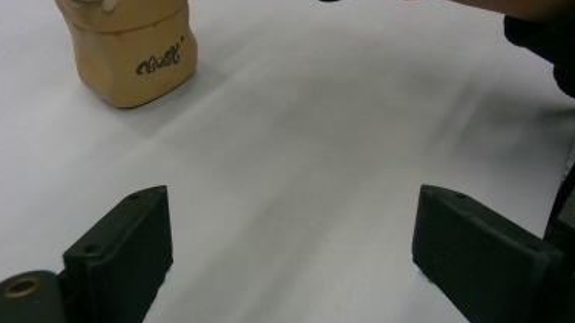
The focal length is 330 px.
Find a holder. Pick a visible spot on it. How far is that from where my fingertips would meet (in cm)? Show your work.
Where the fingertips would meet: pixel (295, 203), depth ≈ 11.4 cm
Holder: pixel (129, 46), depth ≈ 19.8 cm
Ahead = object depth − fingertip depth = 19.8 − 11.4 = 8.4 cm
Right of the fingertips ≈ -9.2 cm
Down from the fingertips ≈ -8.8 cm
Total distance = √(ahead² + right² + down²) = √(8.4² + (-9.2)² + (-8.8)²) = 15.3 cm
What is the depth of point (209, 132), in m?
0.231
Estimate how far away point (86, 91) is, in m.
0.243
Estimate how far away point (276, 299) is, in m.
0.176
